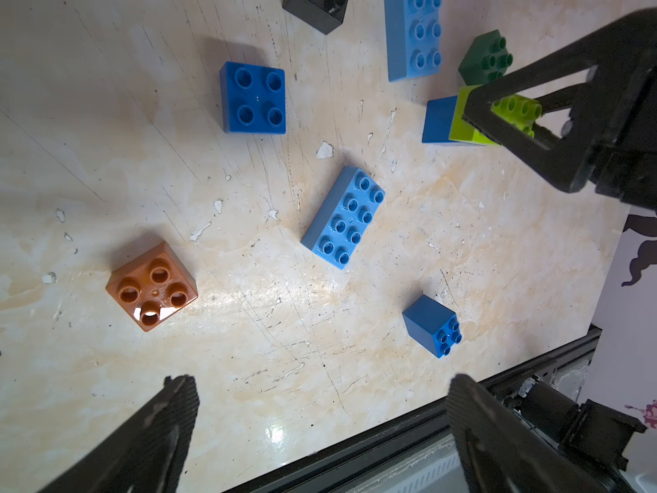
What's the camera's distance to the blue square @ <254, 97>? No need to be exact.
~0.14 m.
What's the camera's distance to the surface at <611, 173>? No need to be exact.
~0.13 m.
What's the camera's distance to the brown square @ <152, 288>? No need to be exact.
~0.14 m.
What's the camera's distance to the surface at <286, 471>? No need to be exact.
~0.26 m.
What's the camera's distance to the surface at <398, 67>? No need to be exact.
~0.19 m.
